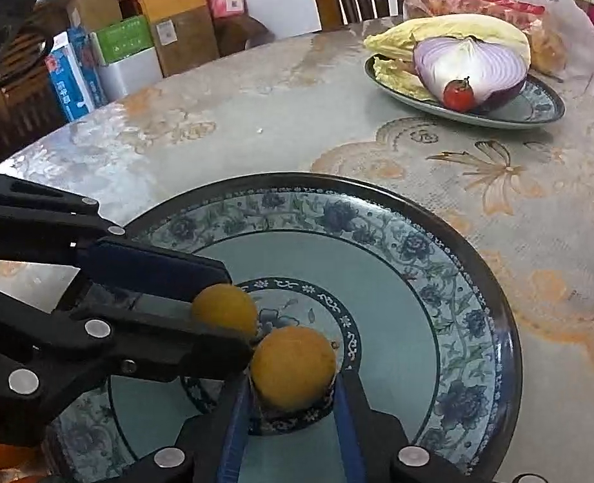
The scene depth at the spot at pixel x=70, y=399 is 7.6 cm.
In this image, the depth of the spot at pixel x=2, y=308 is roughly 7.7 cm.
The nearer to the camera, of the spot at pixel x=592, y=401 and the spot at pixel x=487, y=447, is the spot at pixel x=487, y=447.
